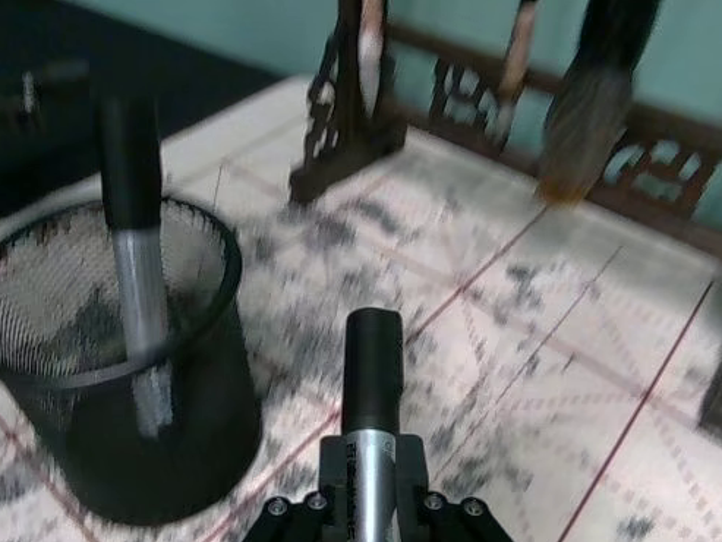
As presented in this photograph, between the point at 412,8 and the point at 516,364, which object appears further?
the point at 412,8

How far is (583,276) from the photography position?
1.122 ft

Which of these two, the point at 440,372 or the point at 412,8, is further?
the point at 412,8

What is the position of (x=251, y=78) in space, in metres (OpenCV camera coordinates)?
(-0.109, -0.191, 0.566)

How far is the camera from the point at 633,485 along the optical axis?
255 mm

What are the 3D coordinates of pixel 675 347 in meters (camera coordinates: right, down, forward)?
(0.164, 0.040, 0.302)

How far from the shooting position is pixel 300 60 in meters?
0.569

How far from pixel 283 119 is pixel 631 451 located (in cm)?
34.9

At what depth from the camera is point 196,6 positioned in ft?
2.012

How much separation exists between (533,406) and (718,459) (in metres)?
0.081

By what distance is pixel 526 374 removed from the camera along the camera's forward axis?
0.978 ft

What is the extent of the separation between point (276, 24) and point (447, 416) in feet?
1.438

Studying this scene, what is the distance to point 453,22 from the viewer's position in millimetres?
446

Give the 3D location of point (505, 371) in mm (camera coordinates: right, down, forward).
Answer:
(75, 52, 300)

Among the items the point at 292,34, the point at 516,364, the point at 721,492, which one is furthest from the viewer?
the point at 292,34

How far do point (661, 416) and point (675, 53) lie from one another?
23.4 centimetres

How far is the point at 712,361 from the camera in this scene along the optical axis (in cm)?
29.2

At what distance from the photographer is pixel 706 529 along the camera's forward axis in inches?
9.48

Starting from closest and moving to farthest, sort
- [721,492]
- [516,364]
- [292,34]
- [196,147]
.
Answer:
[721,492] → [516,364] → [196,147] → [292,34]

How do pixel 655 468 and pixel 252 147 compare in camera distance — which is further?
pixel 252 147

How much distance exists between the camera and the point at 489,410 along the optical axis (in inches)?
11.19

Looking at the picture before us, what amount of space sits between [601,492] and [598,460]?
1.6 centimetres

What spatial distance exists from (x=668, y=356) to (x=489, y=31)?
26.8cm
